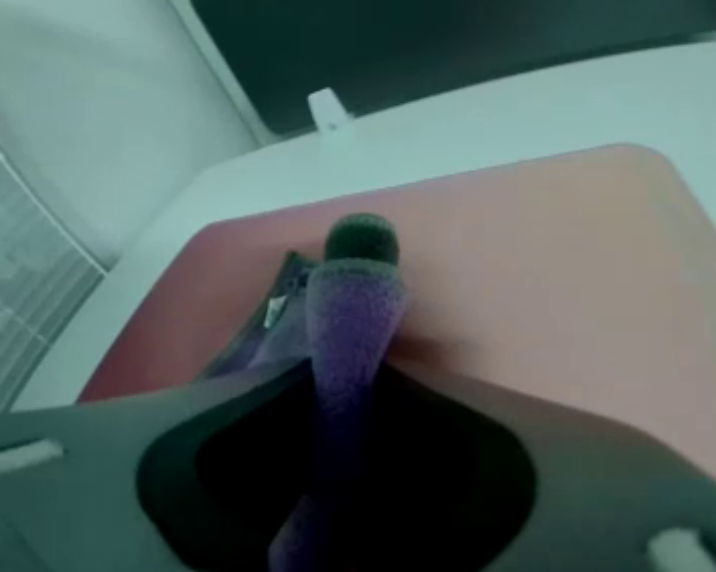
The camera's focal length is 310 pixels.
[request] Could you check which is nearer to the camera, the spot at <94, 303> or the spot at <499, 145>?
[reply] The spot at <499, 145>
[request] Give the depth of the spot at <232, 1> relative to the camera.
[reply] 24.5 centimetres
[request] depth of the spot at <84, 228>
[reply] 39.4 centimetres
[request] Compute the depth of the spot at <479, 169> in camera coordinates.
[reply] 20.8 centimetres
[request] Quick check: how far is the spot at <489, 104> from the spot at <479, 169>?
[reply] 10.8 centimetres
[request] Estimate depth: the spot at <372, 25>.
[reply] 25.0 centimetres
